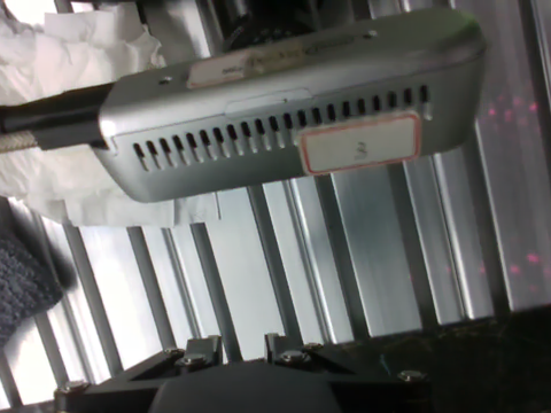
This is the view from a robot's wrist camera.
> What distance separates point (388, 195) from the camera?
29.4 cm
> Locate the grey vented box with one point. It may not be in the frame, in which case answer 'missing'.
(296, 103)
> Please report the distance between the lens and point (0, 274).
30.7 cm
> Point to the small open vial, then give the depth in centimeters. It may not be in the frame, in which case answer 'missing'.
missing
